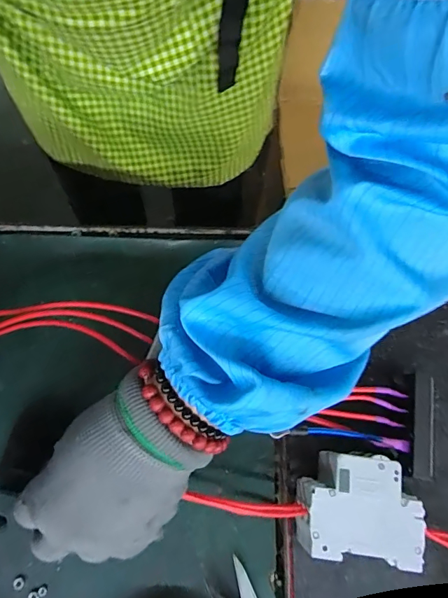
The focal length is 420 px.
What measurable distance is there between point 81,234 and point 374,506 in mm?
332

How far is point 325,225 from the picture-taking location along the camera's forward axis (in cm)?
19.6

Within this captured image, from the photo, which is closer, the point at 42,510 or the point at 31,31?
the point at 42,510

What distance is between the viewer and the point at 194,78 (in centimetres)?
48.7

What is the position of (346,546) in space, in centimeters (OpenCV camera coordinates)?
(8.1, 16.3, 27.9)

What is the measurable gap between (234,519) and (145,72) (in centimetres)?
44.0

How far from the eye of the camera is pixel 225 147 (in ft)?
1.917

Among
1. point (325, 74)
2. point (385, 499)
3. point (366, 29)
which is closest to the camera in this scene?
point (366, 29)

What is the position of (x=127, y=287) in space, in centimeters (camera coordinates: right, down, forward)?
(-8.8, -1.1, 38.7)

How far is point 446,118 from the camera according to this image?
0.154 metres

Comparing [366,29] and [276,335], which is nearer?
[366,29]

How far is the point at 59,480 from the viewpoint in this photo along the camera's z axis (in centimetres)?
23.1

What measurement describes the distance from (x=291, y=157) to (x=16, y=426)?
2.049ft

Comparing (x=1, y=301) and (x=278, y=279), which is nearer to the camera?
(x=278, y=279)

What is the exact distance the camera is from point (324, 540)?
0.279 meters

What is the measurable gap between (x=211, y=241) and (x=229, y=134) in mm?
233

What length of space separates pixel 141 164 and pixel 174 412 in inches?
18.16

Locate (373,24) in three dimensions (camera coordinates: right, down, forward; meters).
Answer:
(0.058, -0.106, 0.164)

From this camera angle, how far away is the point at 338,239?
0.190 metres

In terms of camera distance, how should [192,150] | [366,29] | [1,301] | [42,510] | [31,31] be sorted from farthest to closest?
[192,150]
[31,31]
[1,301]
[42,510]
[366,29]

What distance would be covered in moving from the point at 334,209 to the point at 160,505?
190 mm

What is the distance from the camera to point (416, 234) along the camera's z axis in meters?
0.187

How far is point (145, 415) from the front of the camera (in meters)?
0.230
